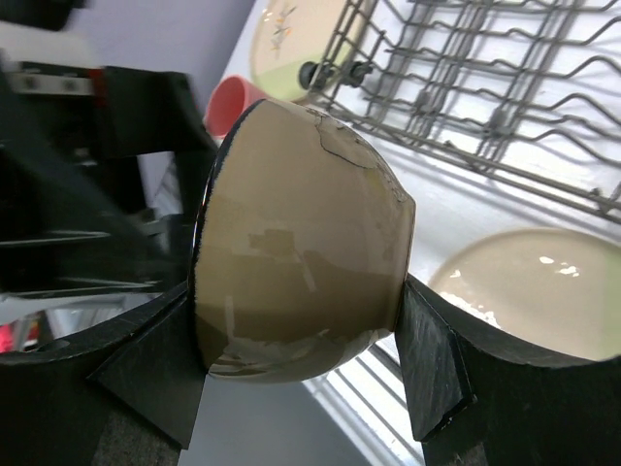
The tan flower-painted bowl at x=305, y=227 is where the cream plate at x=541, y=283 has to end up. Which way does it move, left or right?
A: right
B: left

B

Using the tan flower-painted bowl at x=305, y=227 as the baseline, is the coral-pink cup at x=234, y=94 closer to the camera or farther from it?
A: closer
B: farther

B

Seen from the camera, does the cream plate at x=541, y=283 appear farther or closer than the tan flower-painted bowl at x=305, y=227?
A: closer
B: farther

B

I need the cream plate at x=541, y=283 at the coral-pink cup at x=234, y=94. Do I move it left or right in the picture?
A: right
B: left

B

